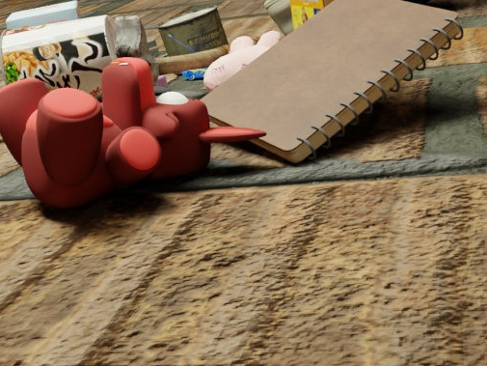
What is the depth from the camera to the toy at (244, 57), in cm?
104.9
